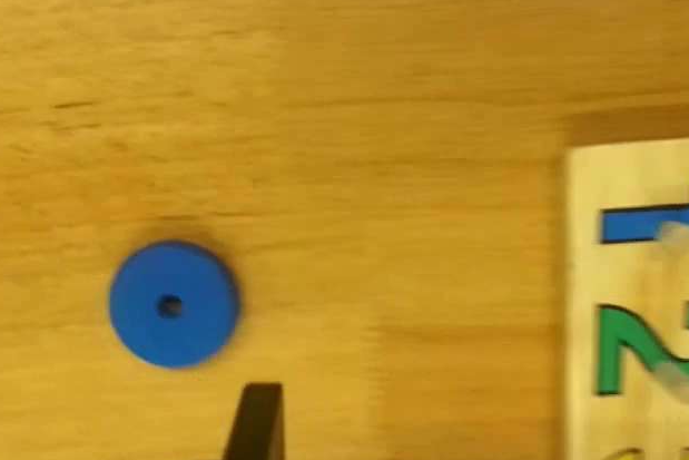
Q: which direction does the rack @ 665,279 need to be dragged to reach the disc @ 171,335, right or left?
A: left
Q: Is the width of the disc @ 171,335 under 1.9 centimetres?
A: no
